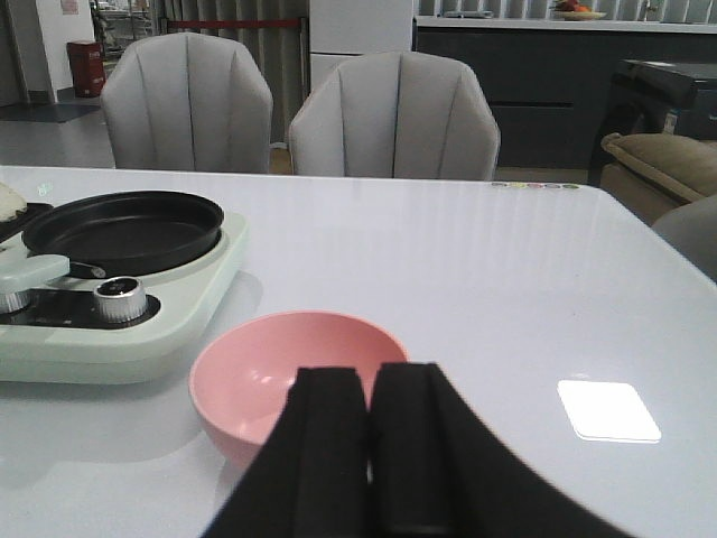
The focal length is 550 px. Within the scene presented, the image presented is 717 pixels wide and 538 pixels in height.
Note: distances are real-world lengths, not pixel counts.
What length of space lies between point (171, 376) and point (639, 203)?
1.369 m

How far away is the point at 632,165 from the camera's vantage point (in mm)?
1503

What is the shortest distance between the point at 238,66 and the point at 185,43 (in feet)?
0.631

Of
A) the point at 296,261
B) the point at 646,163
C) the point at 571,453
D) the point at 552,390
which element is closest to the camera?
the point at 571,453

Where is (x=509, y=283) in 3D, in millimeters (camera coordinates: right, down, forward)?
(159, 28, 571)

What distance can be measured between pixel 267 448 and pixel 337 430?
12 millimetres

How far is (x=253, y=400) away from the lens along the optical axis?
1.181 ft

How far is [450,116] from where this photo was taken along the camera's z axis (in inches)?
50.10

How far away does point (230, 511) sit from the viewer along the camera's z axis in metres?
0.069

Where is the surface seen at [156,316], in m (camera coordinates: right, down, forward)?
(-0.136, 0.042, 0.379)

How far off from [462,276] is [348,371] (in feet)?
1.607

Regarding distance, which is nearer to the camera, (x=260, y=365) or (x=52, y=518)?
(x=52, y=518)

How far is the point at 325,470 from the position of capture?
0.080 meters

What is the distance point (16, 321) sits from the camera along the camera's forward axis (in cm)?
37.2

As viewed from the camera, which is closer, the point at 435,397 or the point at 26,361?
the point at 435,397

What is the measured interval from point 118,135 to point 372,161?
79.4cm

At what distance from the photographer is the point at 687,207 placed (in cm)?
69.2

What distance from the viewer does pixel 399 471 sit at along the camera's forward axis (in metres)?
0.084

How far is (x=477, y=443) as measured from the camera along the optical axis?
0.273 feet

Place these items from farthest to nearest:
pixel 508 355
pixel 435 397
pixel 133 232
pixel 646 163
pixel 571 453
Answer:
pixel 646 163
pixel 133 232
pixel 508 355
pixel 571 453
pixel 435 397

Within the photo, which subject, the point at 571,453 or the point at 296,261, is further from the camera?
the point at 296,261

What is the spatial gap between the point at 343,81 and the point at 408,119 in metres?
0.178

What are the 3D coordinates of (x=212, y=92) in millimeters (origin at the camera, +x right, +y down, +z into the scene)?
(-445, -507, 1721)
